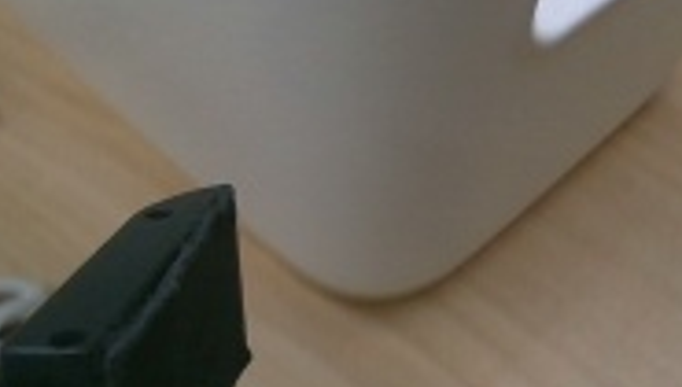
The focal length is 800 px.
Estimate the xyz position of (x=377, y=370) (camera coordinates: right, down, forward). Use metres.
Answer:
(0.011, 0.048, 0.218)

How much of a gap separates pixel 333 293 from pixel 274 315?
0.057ft

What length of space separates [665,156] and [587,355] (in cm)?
8.3

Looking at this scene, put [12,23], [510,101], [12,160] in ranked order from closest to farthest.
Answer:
[510,101]
[12,160]
[12,23]

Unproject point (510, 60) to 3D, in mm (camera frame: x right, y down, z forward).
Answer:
(36, -28, 164)

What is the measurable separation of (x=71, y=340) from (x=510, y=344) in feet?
0.551

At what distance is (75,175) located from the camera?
265 millimetres

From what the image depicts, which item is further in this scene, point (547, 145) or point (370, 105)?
point (547, 145)

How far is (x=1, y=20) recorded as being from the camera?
1.028ft

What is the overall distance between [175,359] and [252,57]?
0.094m

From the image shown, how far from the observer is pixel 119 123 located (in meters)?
0.278

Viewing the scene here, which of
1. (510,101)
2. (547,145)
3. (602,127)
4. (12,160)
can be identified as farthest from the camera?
(12,160)

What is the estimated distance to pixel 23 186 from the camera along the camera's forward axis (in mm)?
263

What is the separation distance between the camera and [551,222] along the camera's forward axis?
9.65 inches

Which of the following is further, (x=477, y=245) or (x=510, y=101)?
(x=477, y=245)

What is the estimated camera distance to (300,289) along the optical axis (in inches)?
9.24

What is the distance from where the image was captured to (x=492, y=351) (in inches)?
8.63

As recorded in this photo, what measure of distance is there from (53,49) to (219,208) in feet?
0.677

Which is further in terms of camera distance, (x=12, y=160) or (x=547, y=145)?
(x=12, y=160)

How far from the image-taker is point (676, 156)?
25.9cm

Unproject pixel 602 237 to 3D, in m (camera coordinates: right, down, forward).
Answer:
(0.081, 0.014, 0.241)

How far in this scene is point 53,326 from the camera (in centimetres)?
7.1
